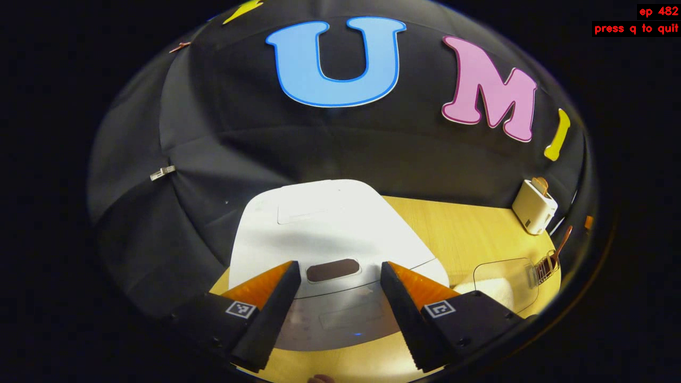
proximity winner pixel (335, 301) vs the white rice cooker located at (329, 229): pixel (335, 301)
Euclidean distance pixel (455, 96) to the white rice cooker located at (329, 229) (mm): 393
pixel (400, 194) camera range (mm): 534
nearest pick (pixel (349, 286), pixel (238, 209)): pixel (349, 286)
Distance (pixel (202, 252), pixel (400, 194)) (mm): 788
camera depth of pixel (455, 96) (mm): 245
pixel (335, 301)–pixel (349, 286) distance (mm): 23
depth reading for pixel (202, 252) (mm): 477
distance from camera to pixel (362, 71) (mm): 258
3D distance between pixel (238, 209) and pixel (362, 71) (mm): 679
